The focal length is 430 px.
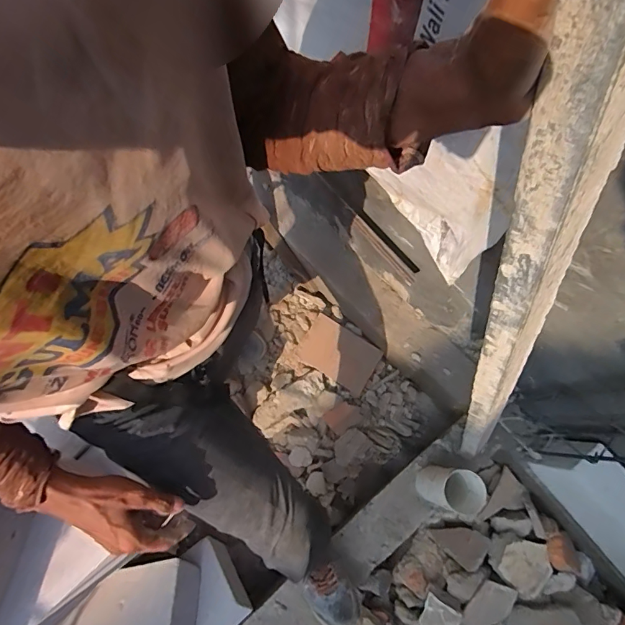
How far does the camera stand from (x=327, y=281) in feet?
4.322

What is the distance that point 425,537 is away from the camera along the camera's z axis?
47.68 inches

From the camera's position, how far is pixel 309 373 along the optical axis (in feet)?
4.543

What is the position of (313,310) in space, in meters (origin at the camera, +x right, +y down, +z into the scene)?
(0.003, -0.007, 1.454)

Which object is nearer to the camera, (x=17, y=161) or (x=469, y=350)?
(x=17, y=161)

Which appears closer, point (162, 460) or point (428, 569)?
point (162, 460)

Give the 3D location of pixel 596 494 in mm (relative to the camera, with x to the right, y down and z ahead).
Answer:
(614, 394, 932)

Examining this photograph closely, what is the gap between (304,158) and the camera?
14.08 inches

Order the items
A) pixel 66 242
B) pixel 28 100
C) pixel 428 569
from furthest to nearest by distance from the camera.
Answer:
pixel 428 569
pixel 66 242
pixel 28 100

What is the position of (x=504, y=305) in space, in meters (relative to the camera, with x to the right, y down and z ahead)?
(0.184, -0.006, 0.415)

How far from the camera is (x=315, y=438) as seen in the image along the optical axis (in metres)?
1.366

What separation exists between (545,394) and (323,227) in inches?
30.06

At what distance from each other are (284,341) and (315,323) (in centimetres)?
11.7

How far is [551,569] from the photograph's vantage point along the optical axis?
1.136 m

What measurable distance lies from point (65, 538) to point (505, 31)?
2.851ft

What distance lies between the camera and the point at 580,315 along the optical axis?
73.6 centimetres

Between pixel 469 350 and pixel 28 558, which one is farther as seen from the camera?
pixel 469 350

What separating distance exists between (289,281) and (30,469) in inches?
42.90

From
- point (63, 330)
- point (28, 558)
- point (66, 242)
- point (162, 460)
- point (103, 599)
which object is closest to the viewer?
point (66, 242)

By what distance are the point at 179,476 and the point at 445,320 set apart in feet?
2.723

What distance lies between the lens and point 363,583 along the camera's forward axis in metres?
1.176

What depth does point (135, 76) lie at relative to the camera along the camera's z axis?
0.211m

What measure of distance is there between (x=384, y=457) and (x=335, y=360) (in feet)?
1.089
